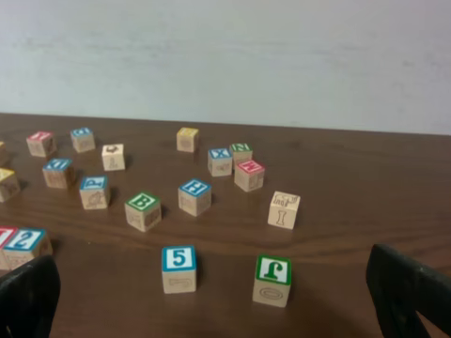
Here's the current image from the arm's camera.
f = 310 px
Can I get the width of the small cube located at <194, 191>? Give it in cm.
3.9 centimetres
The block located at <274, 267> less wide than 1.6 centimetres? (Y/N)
N
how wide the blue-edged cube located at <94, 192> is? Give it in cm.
3.4 centimetres
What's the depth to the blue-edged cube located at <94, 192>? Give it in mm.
368 millimetres
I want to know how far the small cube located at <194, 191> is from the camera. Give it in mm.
364 millimetres
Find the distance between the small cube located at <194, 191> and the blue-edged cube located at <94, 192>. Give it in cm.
12.2 centimetres
